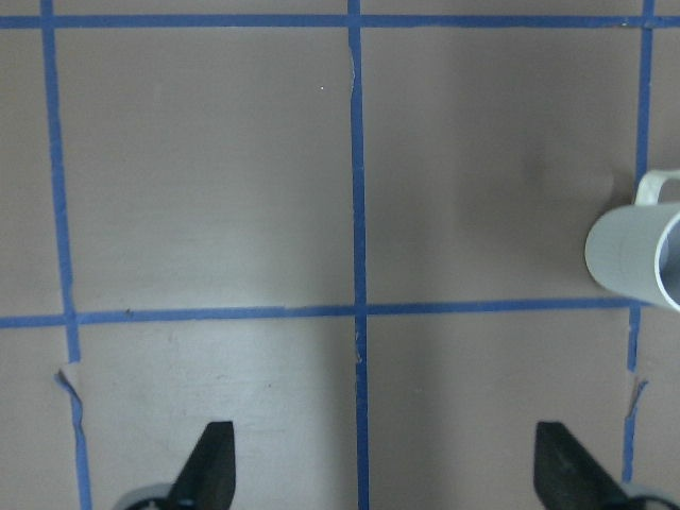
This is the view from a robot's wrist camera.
(1) Give an estimate of the distance between point (3, 224) and point (247, 310). Give it in mm. Answer in a sentence.
Solution: The estimated distance from point (247, 310) to point (3, 224) is 208 mm.
(2) Estimate how far from the lens point (172, 248) is. Give it in mm. Answer in a sentence.
Solution: Point (172, 248) lies at roughly 406 mm from the camera.
(3) What's the distance to point (247, 310) from the camera position (mm)? Answer in a sentence.
Solution: Point (247, 310) is at a depth of 414 mm.
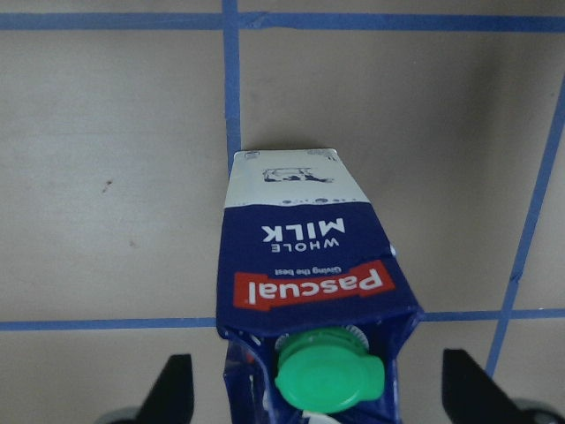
(4) Give an estimate of the distance between point (171, 58) and point (217, 248). Give it in mm. Answer in a sentence.
Solution: The estimated distance from point (217, 248) to point (171, 58) is 145 mm.
(5) Estimate how far from the lens point (44, 122) is. Give it in mm. Answer in a sentence.
Solution: Point (44, 122) lies at roughly 285 mm from the camera.
(6) What's the distance to point (198, 364) from the camera position (mm)? Answer in a sentence.
Solution: Point (198, 364) is at a depth of 378 mm.
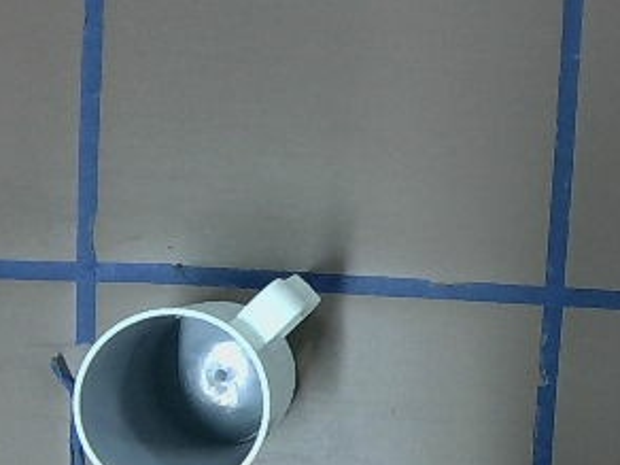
(7) Give an estimate of the distance between point (444, 209) and point (285, 315). Give it in mm. Answer in a sentence.
Solution: The estimated distance from point (285, 315) to point (444, 209) is 112 mm.
(8) Estimate how far from the lens point (529, 313) is. Give it in mm. Answer in a sentence.
Solution: Point (529, 313) lies at roughly 495 mm from the camera.
(9) What's the distance to point (285, 315) from the camera position (mm)? Answer in a sentence.
Solution: Point (285, 315) is at a depth of 438 mm.
